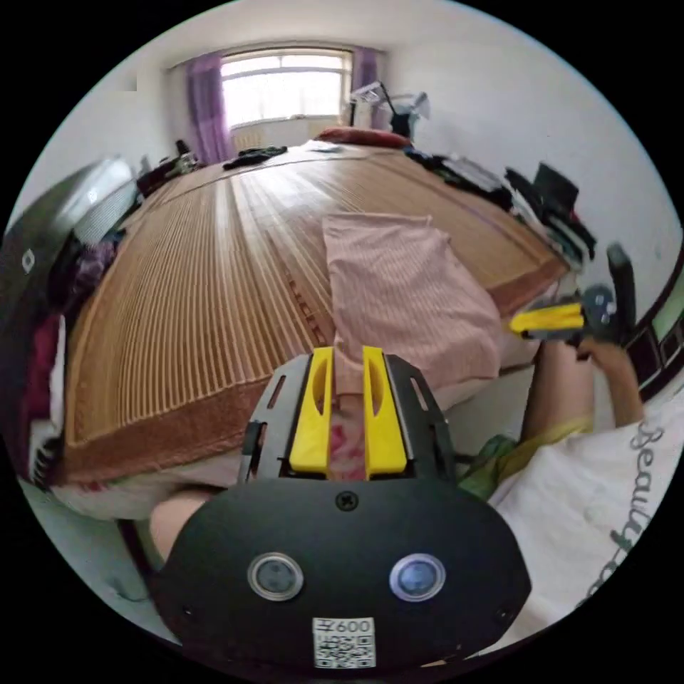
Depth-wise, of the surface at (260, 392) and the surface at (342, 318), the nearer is the surface at (260, 392).
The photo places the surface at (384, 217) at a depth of 0.570 meters.
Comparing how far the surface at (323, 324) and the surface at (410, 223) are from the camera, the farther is the surface at (410, 223).
